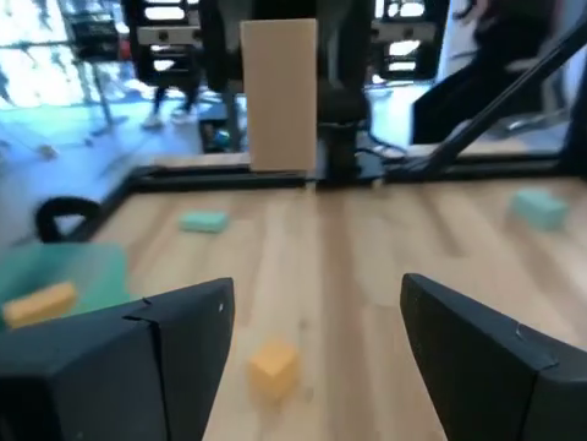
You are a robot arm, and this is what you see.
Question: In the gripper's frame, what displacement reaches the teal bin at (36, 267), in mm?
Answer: The TCP reaches the teal bin at (36, 267) after a tool-frame translation of 270 mm to the left, 130 mm down and 279 mm forward.

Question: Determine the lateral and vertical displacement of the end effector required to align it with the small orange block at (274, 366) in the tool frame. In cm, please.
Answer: You'd move 1.5 cm to the left and 14.8 cm down.

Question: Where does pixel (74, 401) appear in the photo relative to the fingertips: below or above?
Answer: In the photo, pixel (74, 401) is below the fingertips.

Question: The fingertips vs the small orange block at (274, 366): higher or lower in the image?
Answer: The fingertips are higher in the image.

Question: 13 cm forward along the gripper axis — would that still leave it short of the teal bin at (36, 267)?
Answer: yes

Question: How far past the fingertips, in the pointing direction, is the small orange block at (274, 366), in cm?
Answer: Approximately 14.8 cm.

